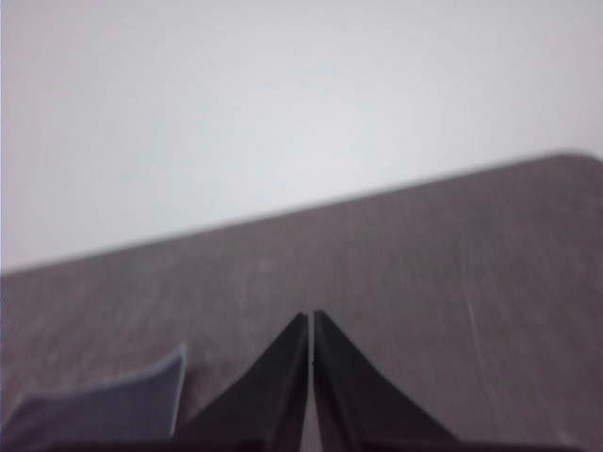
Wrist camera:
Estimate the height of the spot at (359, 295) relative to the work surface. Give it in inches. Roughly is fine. Measured up from the work surface, the spot at (359, 295) is at 0 inches.
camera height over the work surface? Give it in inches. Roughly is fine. The camera is 12 inches above the work surface.
